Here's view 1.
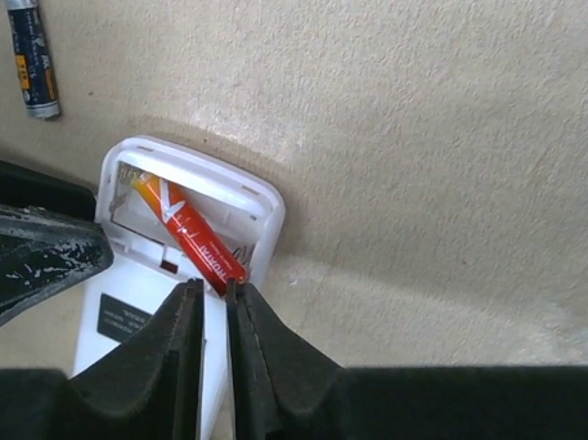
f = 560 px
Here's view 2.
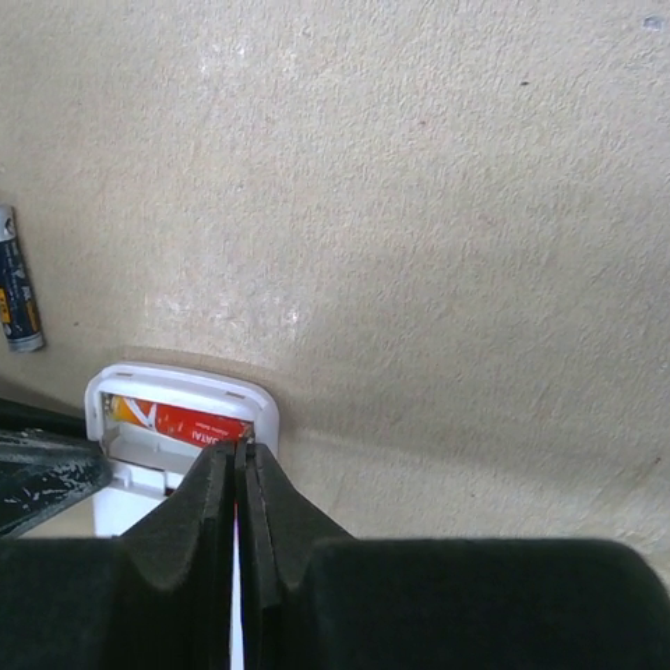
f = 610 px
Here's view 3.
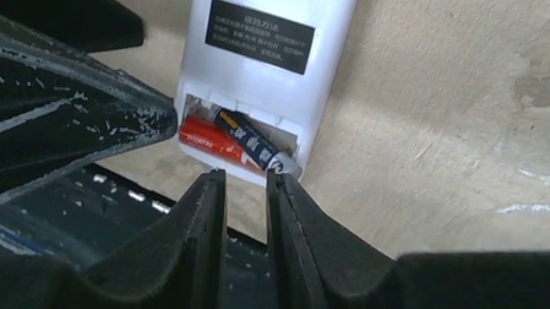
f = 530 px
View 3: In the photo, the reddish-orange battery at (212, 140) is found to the left of the gripper.
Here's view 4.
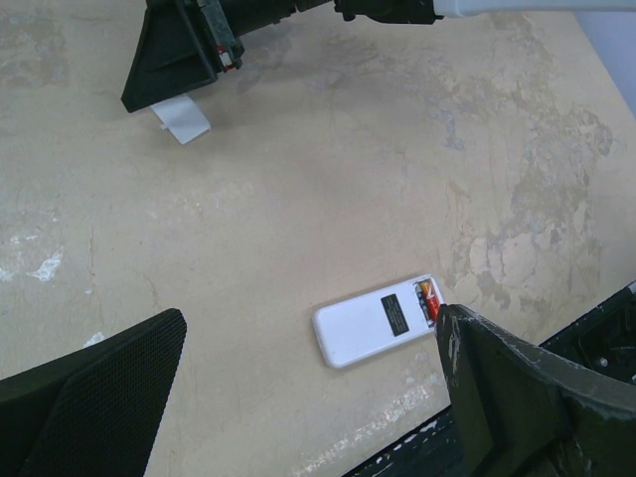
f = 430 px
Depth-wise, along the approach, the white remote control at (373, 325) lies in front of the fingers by 4.7 inches.
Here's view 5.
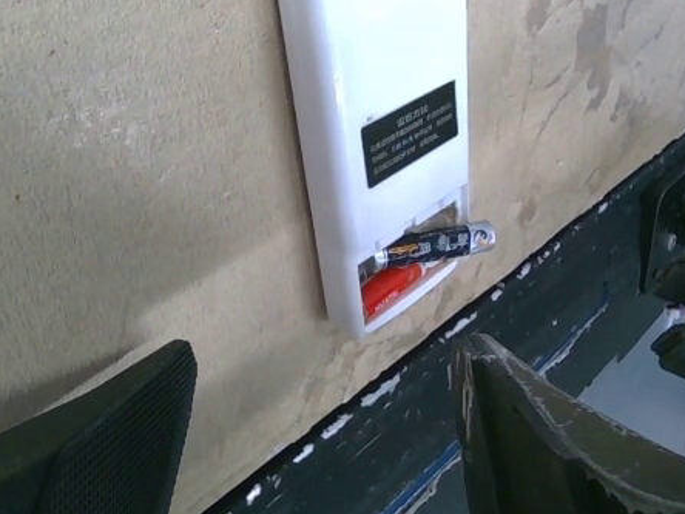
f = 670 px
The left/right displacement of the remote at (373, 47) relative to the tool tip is 0.4 inches to the right.
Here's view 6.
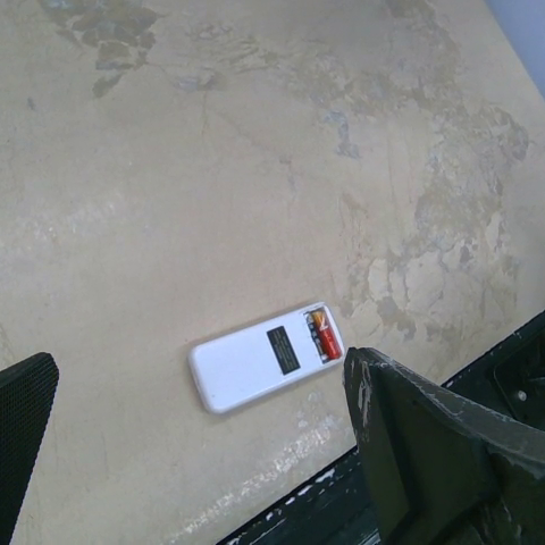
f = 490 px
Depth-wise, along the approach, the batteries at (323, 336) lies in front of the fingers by 6.2 inches.
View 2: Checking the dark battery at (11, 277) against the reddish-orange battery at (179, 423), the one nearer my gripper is the reddish-orange battery.
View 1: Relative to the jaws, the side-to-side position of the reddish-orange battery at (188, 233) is 0.3 inches to the left.
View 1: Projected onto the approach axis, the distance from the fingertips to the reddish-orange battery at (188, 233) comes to 0.7 inches.
